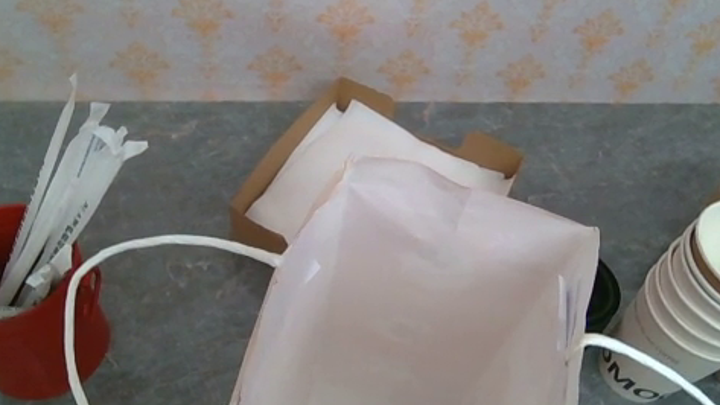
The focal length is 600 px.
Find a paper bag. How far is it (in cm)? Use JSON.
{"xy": [413, 370], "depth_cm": 41.5}
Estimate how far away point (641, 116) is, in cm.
74.1
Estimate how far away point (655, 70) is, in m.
0.722
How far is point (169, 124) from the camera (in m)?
0.630
